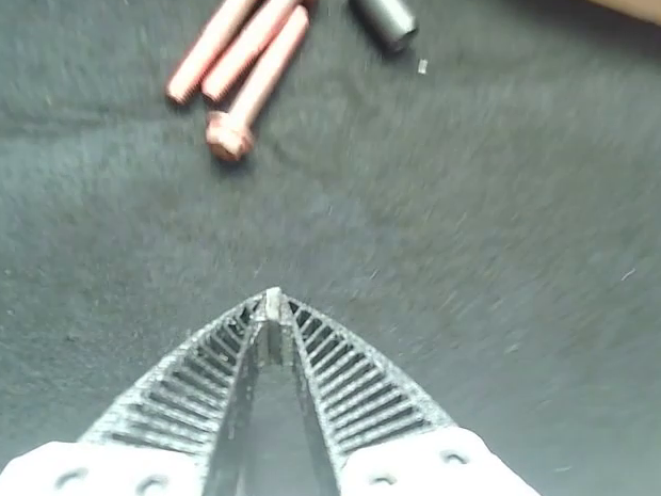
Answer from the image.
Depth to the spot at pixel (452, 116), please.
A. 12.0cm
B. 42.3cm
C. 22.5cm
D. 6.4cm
C.
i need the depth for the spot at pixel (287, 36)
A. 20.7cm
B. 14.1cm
A.
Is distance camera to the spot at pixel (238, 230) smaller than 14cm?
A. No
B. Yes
A.
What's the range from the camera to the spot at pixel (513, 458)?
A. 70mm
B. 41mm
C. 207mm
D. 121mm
C.
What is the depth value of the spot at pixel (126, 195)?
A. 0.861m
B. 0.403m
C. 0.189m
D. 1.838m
C.
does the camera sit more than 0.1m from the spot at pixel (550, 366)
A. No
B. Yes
B.
